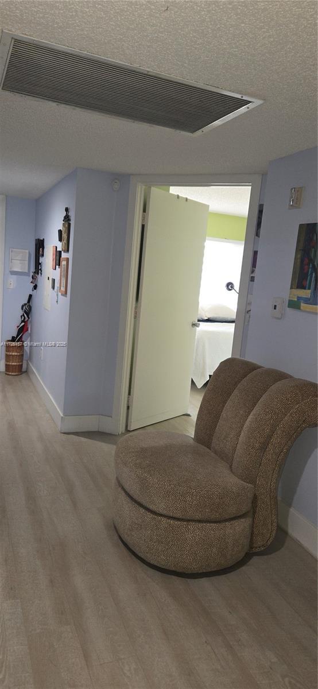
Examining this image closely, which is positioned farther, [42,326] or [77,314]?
[42,326]

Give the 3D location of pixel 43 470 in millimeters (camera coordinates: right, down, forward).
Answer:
(-793, 864, 3350)

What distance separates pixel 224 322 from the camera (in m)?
6.68

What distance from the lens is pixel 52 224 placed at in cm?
483

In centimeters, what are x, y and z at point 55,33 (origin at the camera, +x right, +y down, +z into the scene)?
(-34, -102, 160)

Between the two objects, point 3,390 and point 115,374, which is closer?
point 115,374

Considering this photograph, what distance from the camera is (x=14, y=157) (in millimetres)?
3549

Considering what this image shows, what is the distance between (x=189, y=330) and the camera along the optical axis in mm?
4664

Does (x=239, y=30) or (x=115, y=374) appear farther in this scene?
(x=115, y=374)

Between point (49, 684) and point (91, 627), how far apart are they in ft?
0.99

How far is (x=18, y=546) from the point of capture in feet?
8.02

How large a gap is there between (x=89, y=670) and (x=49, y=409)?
299 cm

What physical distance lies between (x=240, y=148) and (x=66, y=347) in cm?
211

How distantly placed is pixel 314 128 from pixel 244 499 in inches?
69.3

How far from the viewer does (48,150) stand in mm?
3250

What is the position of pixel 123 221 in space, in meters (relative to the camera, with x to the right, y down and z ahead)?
(-0.29, -0.99, 3.96)

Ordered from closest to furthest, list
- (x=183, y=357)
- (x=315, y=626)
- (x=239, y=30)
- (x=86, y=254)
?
1. (x=239, y=30)
2. (x=315, y=626)
3. (x=86, y=254)
4. (x=183, y=357)

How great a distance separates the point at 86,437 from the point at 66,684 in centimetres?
242

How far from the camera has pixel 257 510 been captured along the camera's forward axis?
237 centimetres

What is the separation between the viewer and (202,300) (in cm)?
747

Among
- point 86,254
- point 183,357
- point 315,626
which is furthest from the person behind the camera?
point 183,357

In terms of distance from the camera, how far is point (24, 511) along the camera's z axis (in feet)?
9.14

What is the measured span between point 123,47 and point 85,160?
1901mm
